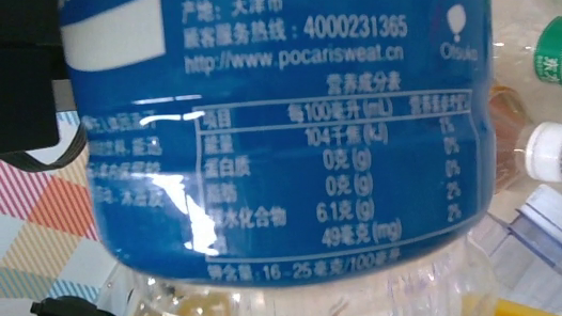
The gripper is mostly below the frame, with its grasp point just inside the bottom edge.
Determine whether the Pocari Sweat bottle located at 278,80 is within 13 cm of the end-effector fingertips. yes
